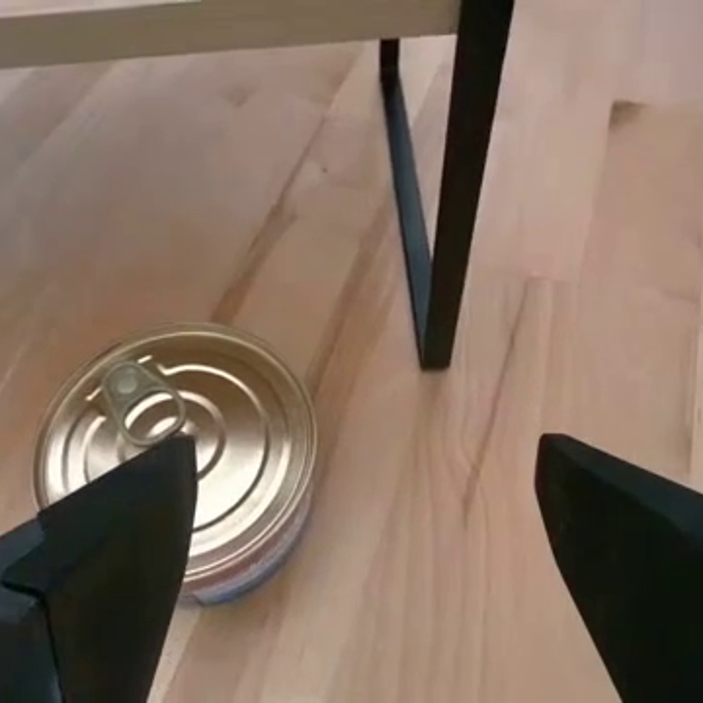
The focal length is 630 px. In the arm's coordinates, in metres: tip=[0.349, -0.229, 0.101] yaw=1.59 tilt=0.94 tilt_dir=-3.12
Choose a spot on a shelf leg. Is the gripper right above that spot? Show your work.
Shelf leg: at (459, 196)
Spot straight below the gripper: (335, 615)
Gap right in the picture ≈ 0.035 m
Gap up in the picture ≈ 0.091 m
Picture right, in the arm's axes = (cos(yaw), sin(yaw)) = (cos(1.59), sin(1.59)) = (-0.019, 1.000)
Picture up, in the arm's axes = (-sin(yaw), cos(yaw)) = (-1.000, -0.019)
Move = gap right * picture right + gap up * picture up = 0.035 * (-0.019, 1.000) + 0.091 * (-1.000, -0.019) = (-0.092, 0.033) m
New position = tip + move = (0.349, -0.229) + (-0.092, 0.033) = (0.257, -0.196) m
Distance to move = sqrt((-0.092)^2 + 0.033^2) = 0.098 m
Lined up (within 0.02 m)? 0.098 >= 0.02, so no
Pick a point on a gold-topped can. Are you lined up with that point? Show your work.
Gold-topped can: at (241, 455)
Spot straight below the gripper: (335, 615)
Gap right in the picture ≈ -0.029 m
Gap up in the picture ≈ 0.039 m
Picture right, in the arm's axes = (cos(yaw), sin(yaw)) = (cos(1.59), sin(1.59)) = (-0.019, 1.000)
Picture up, in the arm's axes = (-sin(yaw), cos(yaw)) = (-1.000, -0.019)
Move = gap right * picture right + gap up * picture up = -0.029 * (-0.019, 1.000) + 0.039 * (-1.000, -0.019) = (-0.038, -0.030) m
New position = tip + move = (0.349, -0.229) + (-0.038, -0.030) = (0.311, -0.259) m
Distance to move = sqrt((-0.038)^2 + (-0.030)^2) = 0.048 m
Lined up (within 0.02 m)? 0.048 >= 0.02, so no
